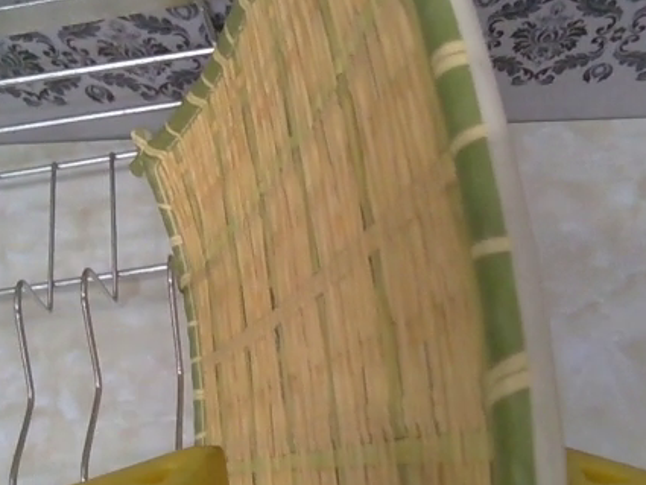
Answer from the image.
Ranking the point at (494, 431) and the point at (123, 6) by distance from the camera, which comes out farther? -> The point at (123, 6) lies farther out.
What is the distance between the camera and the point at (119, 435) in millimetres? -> 290 millimetres or so.
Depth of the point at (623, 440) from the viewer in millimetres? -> That's 262 millimetres.
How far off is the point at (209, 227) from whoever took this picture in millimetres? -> It's 248 millimetres away.
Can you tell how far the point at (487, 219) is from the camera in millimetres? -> It's 77 millimetres away.
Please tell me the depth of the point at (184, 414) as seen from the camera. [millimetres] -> Somewhere near 289 millimetres.
